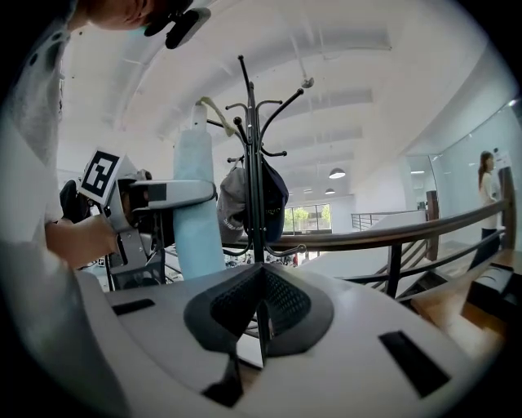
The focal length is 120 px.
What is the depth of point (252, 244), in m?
0.37
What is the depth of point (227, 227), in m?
0.39
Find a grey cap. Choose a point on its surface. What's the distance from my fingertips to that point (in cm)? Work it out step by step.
Where the fingertips would meet: pixel (254, 264), depth ≈ 10.7 cm
Grey cap: pixel (232, 196), depth ≈ 37.6 cm
Ahead = object depth - fingertip depth = 37.6 - 10.7 = 26.9 cm
Right of the fingertips ≈ -8.6 cm
Down from the fingertips ≈ -8.4 cm
Straight-line distance = sqrt(ahead^2 + right^2 + down^2) = sqrt(26.9^2 + (-8.6)^2 + (-8.4)^2) = 29.5 cm
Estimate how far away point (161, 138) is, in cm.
264.5
